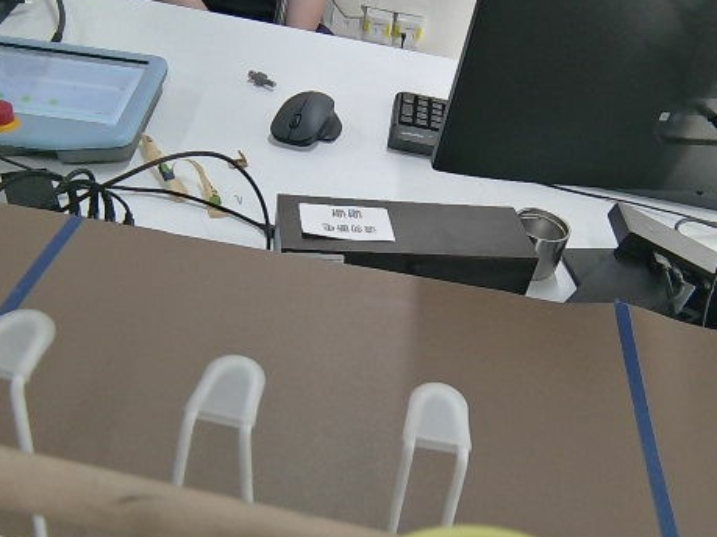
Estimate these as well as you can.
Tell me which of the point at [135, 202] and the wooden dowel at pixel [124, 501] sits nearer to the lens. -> The wooden dowel at pixel [124, 501].
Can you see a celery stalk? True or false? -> false
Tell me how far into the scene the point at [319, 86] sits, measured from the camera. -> Its depth is about 97.7 centimeters.
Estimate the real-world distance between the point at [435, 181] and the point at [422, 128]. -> That's roughly 9.6 centimeters.
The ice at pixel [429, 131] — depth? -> I can't see the ice here.
